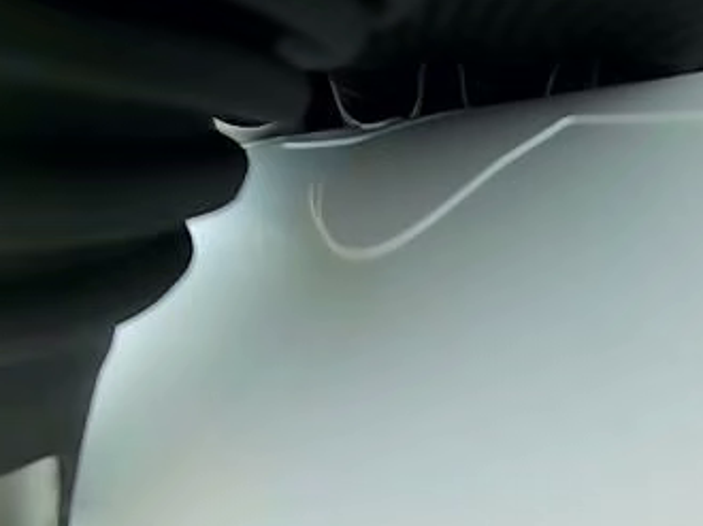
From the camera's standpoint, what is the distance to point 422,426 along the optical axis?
0.077 m

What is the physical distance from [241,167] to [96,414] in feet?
0.159

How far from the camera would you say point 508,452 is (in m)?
0.073

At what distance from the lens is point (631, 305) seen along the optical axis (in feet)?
0.237

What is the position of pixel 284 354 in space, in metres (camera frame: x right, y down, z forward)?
(-0.009, 0.012, 0.086)

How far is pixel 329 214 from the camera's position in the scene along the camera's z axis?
90mm

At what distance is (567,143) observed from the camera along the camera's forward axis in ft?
0.264

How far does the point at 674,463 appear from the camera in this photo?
0.220ft

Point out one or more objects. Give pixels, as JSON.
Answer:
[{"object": "cup", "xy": [593, 429]}]

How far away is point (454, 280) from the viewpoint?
80 millimetres

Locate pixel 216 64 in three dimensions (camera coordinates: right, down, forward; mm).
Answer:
(-11, -16, 59)

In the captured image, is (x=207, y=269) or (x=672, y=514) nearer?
(x=672, y=514)

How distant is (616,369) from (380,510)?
0.033 metres

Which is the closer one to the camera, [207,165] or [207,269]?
[207,165]

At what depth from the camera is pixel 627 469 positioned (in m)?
0.069

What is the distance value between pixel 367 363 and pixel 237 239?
26mm

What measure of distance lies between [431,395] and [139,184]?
0.127 feet
